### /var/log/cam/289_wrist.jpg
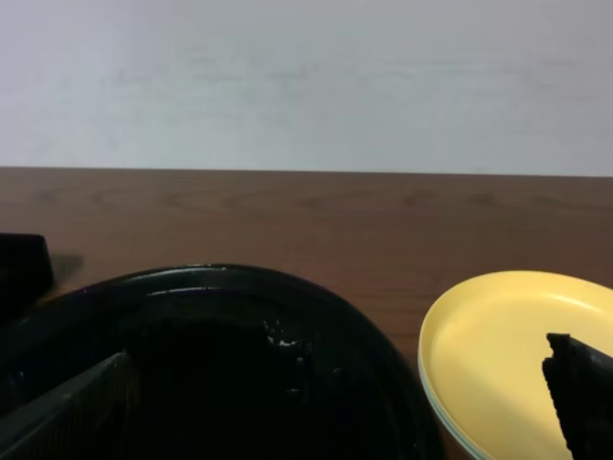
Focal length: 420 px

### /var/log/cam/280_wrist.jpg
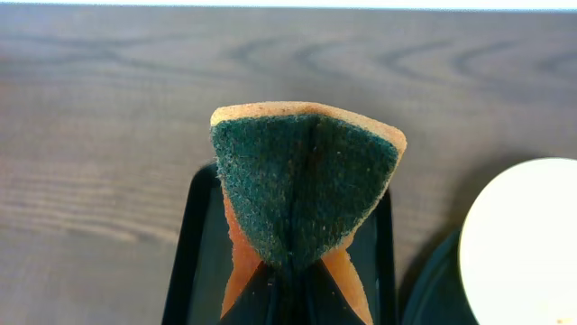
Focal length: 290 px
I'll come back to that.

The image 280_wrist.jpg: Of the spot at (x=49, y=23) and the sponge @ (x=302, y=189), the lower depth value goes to the sponge @ (x=302, y=189).
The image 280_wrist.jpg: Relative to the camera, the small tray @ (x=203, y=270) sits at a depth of 11.1 inches.
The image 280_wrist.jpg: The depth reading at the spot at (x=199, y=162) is 13.1 inches.
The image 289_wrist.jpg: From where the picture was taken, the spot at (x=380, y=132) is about 22.8 inches away.
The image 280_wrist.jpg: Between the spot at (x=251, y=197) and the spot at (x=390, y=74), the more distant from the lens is the spot at (x=390, y=74).
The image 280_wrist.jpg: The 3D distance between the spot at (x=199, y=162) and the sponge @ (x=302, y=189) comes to 10.8 inches.
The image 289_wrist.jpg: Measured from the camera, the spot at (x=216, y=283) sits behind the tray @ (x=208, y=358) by 2.4 inches.
